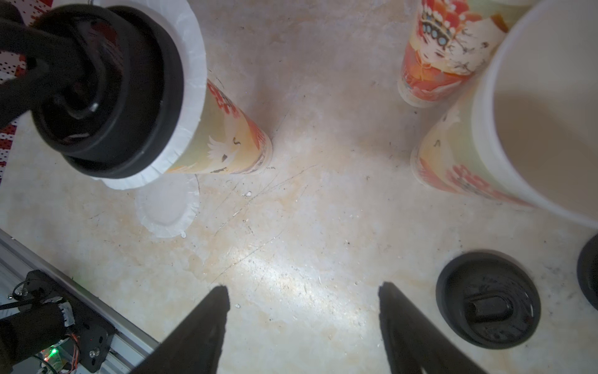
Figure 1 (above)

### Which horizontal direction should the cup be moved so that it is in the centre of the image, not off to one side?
Left.

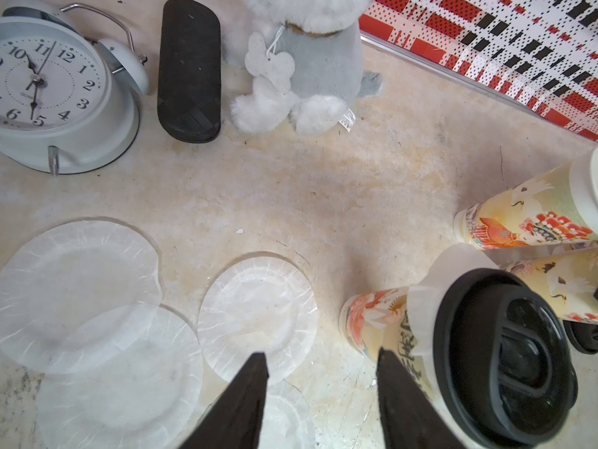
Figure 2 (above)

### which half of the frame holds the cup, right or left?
Right.

